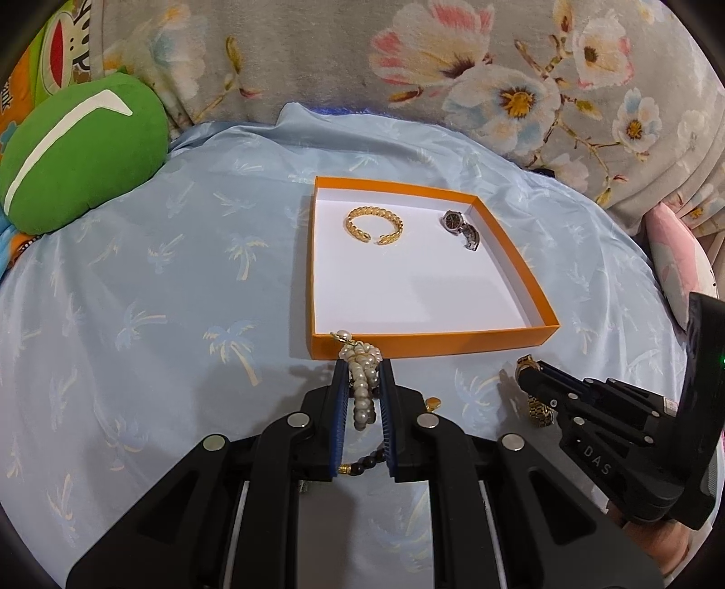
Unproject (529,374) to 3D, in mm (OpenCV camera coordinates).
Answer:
(115, 55, 161)

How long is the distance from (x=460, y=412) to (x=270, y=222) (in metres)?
0.243

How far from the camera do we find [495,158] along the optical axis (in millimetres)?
380

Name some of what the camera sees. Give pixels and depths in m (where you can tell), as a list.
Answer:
- orange box [431,340]: 0.176 m
- green cushion [76,150]
- silver watch [460,226]: 0.299 m
- pale blue cloth [135,295]: 0.180 m
- pearl strand [362,385]
- gold bangle [373,224]

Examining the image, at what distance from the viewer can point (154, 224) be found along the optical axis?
236mm

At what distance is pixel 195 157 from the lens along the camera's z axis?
32.7cm

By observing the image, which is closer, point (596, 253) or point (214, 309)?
point (214, 309)

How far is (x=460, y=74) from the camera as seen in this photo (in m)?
0.320

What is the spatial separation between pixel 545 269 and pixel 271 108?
0.480m

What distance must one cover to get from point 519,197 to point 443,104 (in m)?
0.202

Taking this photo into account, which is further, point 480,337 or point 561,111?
point 561,111

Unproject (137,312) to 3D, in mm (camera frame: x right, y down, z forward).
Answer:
(-182, 15, 171)

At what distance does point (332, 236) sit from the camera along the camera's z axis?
0.268 m

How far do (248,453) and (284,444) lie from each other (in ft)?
0.042

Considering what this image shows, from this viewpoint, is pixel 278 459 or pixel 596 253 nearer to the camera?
pixel 278 459

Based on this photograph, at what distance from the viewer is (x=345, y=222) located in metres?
0.286

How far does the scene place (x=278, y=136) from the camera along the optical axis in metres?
0.354

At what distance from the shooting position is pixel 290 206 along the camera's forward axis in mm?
292
